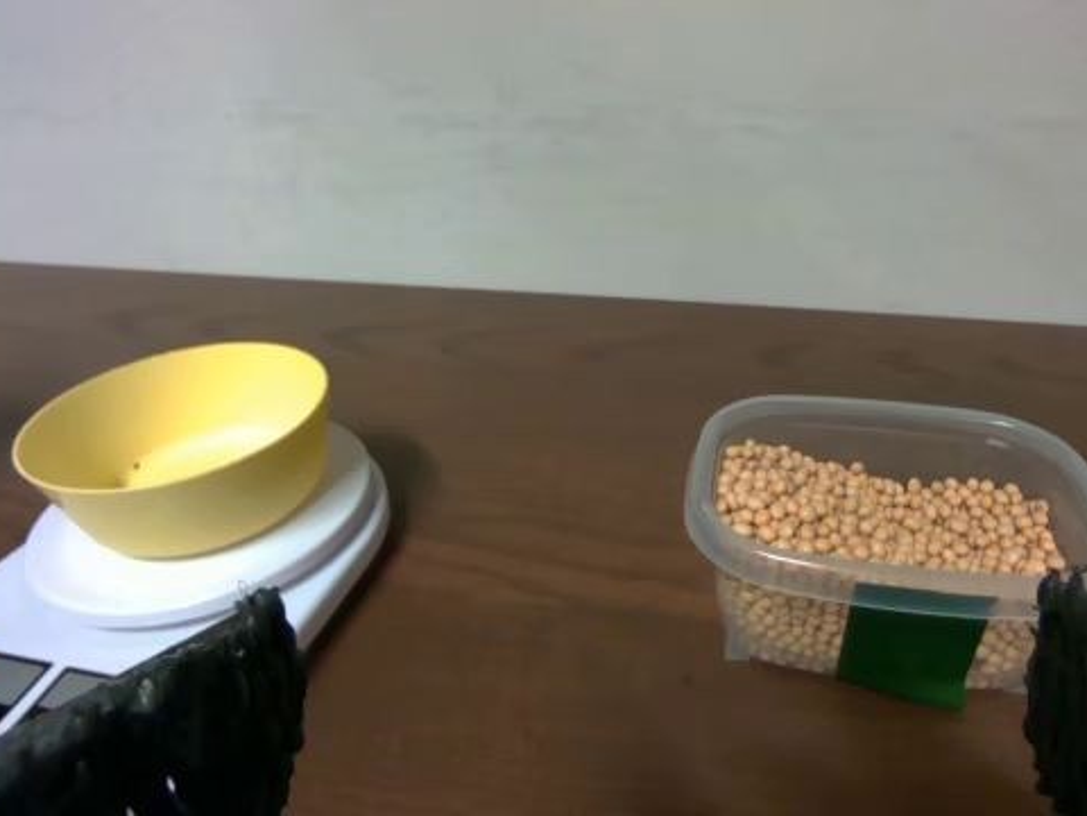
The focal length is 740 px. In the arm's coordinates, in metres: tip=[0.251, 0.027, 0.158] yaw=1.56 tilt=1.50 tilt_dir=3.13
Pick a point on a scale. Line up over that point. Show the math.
Scale: at (73, 610)
Spot straight below the gripper: below the picture
Gap right in the picture ~ -0.228 m
Gap up in the picture ~ 0.141 m
Picture right, in the arm's axes = (cos(yaw), sin(yaw)) = (cos(1.56), sin(1.56)) = (0.011, 1.000)
Picture up, in the arm's axes = (-sin(yaw), cos(yaw)) = (-1.000, 0.011)
Move = gap right * picture right + gap up * picture up = -0.228 * (0.011, 1.000) + 0.141 * (-1.000, 0.011) = (-0.144, -0.226) m
Goal = tip + move = (0.251, 0.027) + (-0.144, -0.226) = (0.107, -0.199) m
Length of the move = sqrt((-0.144)**2 + (-0.226)**2) = 0.268 m
Lined up before moving (within 0.02 m)? 0.268 >= 0.02, so no
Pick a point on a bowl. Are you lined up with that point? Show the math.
Bowl: at (173, 452)
Spot straight below the gripper: below the picture
Gap right in the picture ~ -0.231 m
Gap up in the picture ~ 0.224 m
Picture right, in the arm's axes = (cos(yaw), sin(yaw)) = (cos(1.56), sin(1.56)) = (0.011, 1.000)
Picture up, in the arm's axes = (-sin(yaw), cos(yaw)) = (-1.000, 0.011)
Move = gap right * picture right + gap up * picture up = -0.231 * (0.011, 1.000) + 0.224 * (-1.000, 0.011) = (-0.227, -0.229) m
Goal = tip + move = (0.251, 0.027) + (-0.227, -0.229) = (0.024, -0.202) m
Length of the move = sqrt((-0.227)**2 + (-0.229)**2) = 0.322 m
Lined up (within 0.02 m)? 0.322 >= 0.02, so no
